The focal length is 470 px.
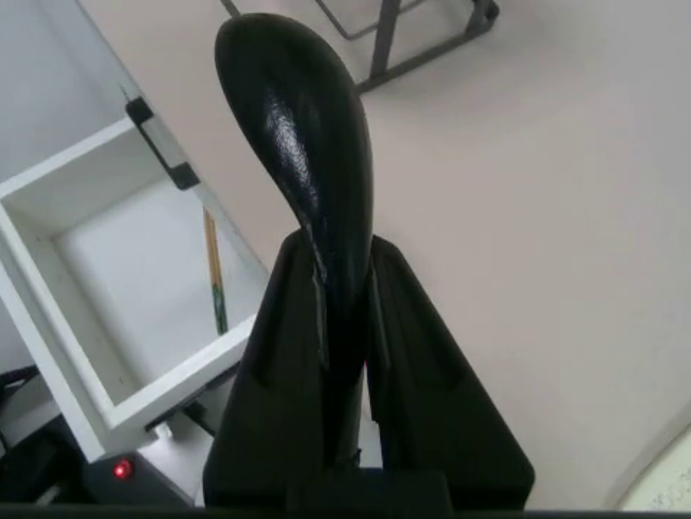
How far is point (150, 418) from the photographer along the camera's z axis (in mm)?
582

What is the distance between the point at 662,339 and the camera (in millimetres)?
306

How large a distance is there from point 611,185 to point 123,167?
0.57 meters

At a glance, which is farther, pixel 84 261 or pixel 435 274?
pixel 84 261

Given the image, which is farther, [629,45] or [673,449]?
[629,45]

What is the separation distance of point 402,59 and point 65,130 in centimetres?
103.8

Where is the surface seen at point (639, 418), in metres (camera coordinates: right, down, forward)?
(0.169, 0.092, 0.286)

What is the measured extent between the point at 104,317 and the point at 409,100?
53.3cm

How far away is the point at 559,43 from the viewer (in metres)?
0.38

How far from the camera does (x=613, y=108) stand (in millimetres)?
370

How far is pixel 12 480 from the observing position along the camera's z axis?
719 mm

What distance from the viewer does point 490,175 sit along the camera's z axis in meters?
0.32

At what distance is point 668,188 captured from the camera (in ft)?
1.16

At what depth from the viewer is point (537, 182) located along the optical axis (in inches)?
13.02

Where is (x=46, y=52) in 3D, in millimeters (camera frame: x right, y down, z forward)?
(-759, -527, 1124)

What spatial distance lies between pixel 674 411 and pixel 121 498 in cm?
76.7

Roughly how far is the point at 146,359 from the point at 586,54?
0.60 metres

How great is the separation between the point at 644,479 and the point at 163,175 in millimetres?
660

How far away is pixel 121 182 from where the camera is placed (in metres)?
0.65

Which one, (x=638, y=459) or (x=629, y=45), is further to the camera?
(x=629, y=45)

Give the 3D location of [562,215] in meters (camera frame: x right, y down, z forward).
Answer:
(0.143, -0.029, 0.326)

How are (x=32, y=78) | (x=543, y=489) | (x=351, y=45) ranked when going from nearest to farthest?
(x=543, y=489) < (x=351, y=45) < (x=32, y=78)

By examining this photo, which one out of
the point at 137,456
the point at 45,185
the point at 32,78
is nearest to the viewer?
the point at 45,185
